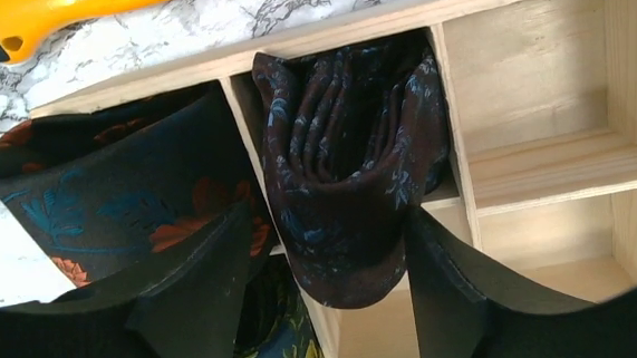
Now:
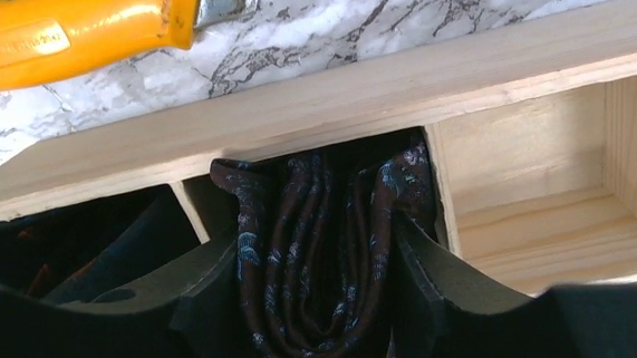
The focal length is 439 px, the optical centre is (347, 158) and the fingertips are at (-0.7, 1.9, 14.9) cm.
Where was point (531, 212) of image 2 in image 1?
[538, 148]
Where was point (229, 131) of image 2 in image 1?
[268, 40]
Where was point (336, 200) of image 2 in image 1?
[355, 95]
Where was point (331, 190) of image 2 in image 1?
[348, 88]
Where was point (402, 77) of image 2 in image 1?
out of view
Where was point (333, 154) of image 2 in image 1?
[352, 63]
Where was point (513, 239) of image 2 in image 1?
[519, 165]
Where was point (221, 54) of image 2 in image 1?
out of view
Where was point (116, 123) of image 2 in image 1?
[174, 56]
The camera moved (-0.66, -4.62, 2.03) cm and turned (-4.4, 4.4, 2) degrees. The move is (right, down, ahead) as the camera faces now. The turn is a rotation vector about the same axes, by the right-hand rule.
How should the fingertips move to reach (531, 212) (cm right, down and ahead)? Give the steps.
Same point in image 1: (538, 148)
Lens distortion: small
Corrected for the turn = (538, 148) rotated by (4.4, -4.4, -2) degrees = (499, 109)
Parallax in y = 109 - 212 = -103 px
Pixels from centre = 109 - 158 = -49 px
Depth = (focal length × move down - pixels from centre × move ahead) / parallax = (439 × (-4.62) - (-49) × 2.03) / (-103) = (-2028.18 - (-99.47)) / (-103) = -1928.71 / (-103) = 18.7 cm
Right of the camera = (x - centre x) × depth / focal length = (531 - 347) × 18.7 / 439 = 7.8 cm
Down from the camera = (y - centre y) × depth / focal length = (212 - 158) × 18.7 / 439 = 2.3 cm
From the fingertips = (right, down, depth) - fingertips = (7.8, 2.3, 18.7) - (-0.7, 1.9, 14.9) = (8.5, 0.4, 3.8) cm
Is that point where the fingertips would close? no
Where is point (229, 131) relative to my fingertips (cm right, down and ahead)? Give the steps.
Same point in image 1: (268, 40)
Lens distortion: small
Corrected for the turn = (268, 40) rotated by (4.4, -4.4, -2) degrees = (225, 4)
Parallax in y = 4 - 131 = -127 px
Pixels from centre = 4 - 158 = -154 px
Depth = (focal length × move down - pixels from centre × move ahead) / parallax = (439 × (-4.62) - (-154) × 2.03) / (-127) = (-2028.18 - (-312.62)) / (-127) = -1715.56 / (-127) = 13.5 cm
Right of the camera = (x - centre x) × depth / focal length = (229 - 347) × 13.5 / 439 = -3.6 cm
Down from the camera = (y - centre y) × depth / focal length = (131 - 158) × 13.5 / 439 = -0.8 cm
From the fingertips = (right, down, depth) - fingertips = (-3.6, -0.8, 13.5) - (-0.7, 1.9, 14.9) = (-2.9, -2.7, -1.4) cm
Is that point where the fingertips would close? no
